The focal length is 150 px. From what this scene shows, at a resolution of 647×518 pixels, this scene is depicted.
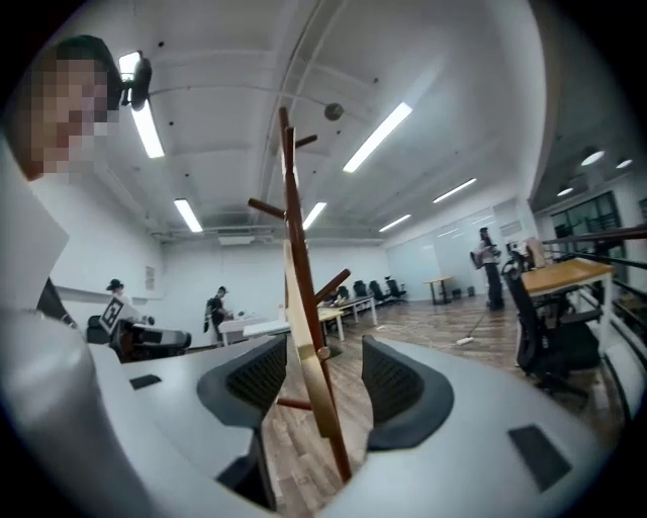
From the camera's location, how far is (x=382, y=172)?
3.426 meters

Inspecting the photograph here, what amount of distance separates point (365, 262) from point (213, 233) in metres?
5.326

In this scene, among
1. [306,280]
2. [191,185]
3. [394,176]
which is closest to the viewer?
[306,280]

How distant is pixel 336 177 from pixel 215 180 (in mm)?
2579

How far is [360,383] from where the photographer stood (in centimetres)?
141.8

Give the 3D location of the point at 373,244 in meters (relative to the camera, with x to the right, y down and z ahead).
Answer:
(2.139, -0.634, 6.375)

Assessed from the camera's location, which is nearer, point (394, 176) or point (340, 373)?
point (340, 373)

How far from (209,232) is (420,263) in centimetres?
680.2

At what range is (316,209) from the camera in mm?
3194

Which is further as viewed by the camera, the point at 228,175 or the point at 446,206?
the point at 446,206

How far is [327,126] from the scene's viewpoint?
6.675 feet

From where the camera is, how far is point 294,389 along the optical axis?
1.495m

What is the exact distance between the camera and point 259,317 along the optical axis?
10.336 ft

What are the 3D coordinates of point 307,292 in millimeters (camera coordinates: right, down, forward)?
(-29, 61, 270)

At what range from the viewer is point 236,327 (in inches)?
109.40

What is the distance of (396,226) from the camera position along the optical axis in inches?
235.50

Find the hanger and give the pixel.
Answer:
[309,376]

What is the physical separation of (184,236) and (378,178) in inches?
220.42
